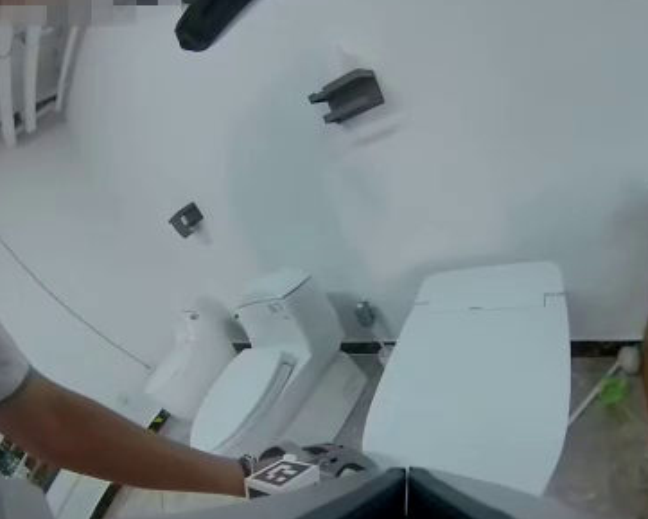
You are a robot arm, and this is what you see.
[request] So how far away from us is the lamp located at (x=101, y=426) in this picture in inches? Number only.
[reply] can't see any lamp
[request] Find any toilet lid and give the pixel.
[reply] (x=481, y=352)
